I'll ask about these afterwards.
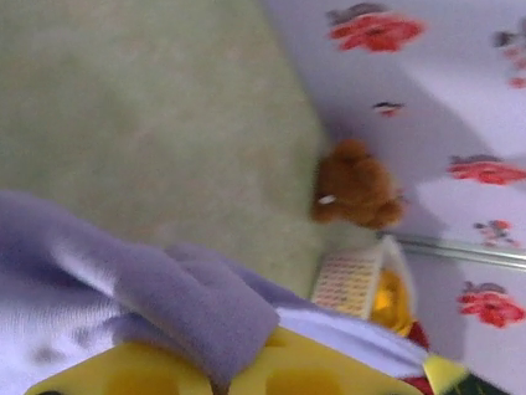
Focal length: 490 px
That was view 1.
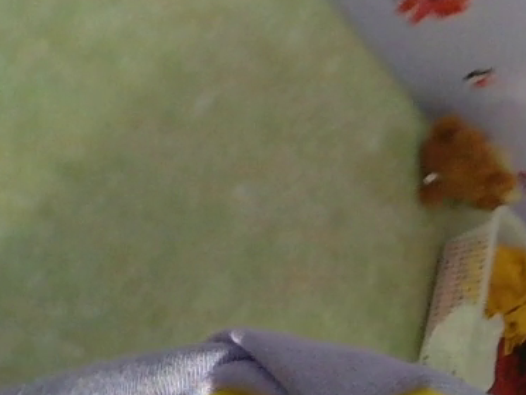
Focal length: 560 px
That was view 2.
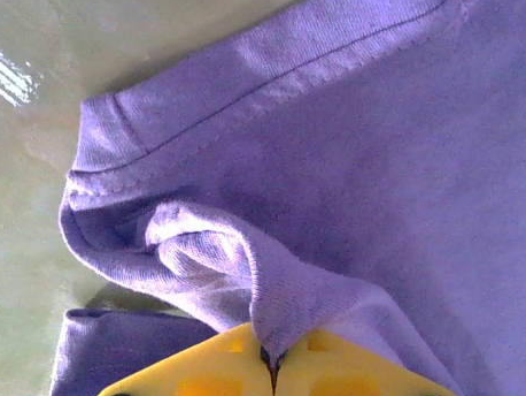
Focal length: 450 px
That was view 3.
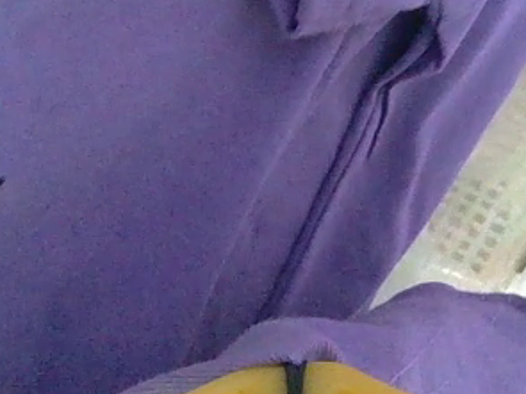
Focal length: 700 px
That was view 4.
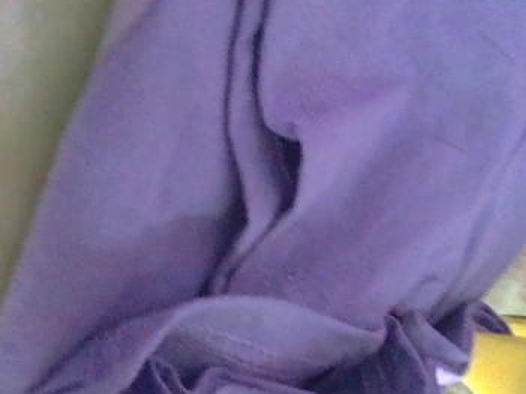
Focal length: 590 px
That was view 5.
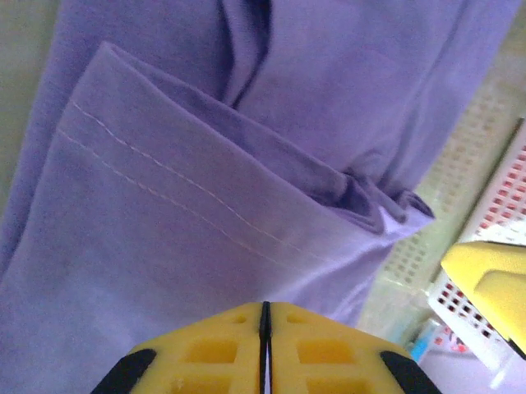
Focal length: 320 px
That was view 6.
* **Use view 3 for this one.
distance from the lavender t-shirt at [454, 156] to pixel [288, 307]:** 7.8 centimeters
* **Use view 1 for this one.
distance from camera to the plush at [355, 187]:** 73.1 centimeters
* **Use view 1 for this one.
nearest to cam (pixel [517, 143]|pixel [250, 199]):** Pixel [250, 199]
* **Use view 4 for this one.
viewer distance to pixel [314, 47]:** 18.2 centimeters
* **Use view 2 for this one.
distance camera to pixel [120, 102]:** 50.9 centimeters
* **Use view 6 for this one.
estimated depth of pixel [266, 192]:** 9.7 centimeters
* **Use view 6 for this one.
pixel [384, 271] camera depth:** 28.5 centimeters
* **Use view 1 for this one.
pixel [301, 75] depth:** 73.5 centimeters
